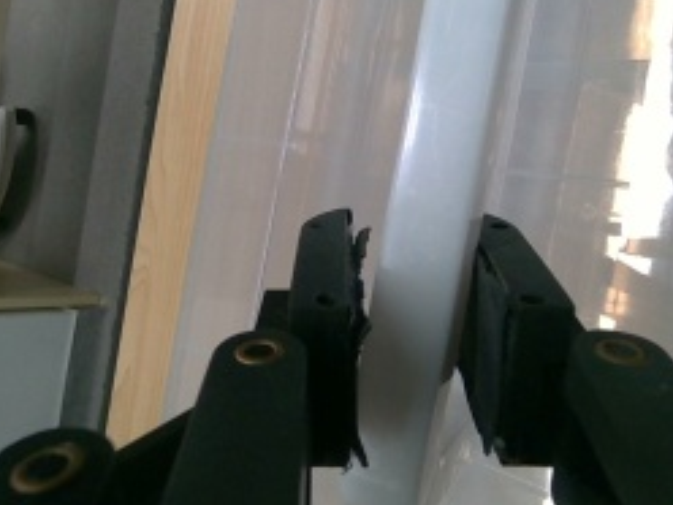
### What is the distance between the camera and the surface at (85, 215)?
159 centimetres

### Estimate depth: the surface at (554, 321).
8 centimetres

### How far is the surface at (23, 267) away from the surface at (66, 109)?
49 centimetres

